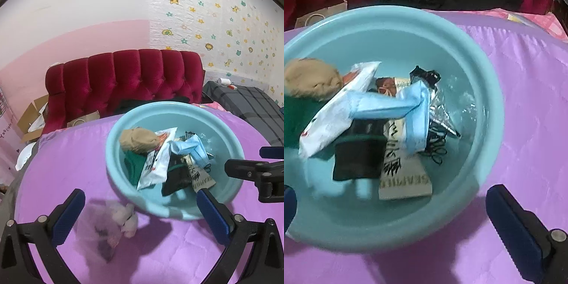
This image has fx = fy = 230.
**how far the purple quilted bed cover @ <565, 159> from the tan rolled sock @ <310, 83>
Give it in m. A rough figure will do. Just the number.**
0.32

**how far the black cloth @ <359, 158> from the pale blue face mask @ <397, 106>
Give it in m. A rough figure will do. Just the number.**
0.07

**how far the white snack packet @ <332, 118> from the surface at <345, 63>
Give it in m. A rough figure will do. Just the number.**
0.10

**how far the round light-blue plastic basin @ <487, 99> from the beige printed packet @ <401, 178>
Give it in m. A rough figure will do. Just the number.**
0.12

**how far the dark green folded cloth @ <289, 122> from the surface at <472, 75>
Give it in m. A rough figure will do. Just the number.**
0.21

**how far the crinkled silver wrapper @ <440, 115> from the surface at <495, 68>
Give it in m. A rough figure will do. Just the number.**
0.13

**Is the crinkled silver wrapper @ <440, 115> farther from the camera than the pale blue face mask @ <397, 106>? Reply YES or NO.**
YES

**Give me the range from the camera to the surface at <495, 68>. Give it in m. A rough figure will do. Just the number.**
0.31

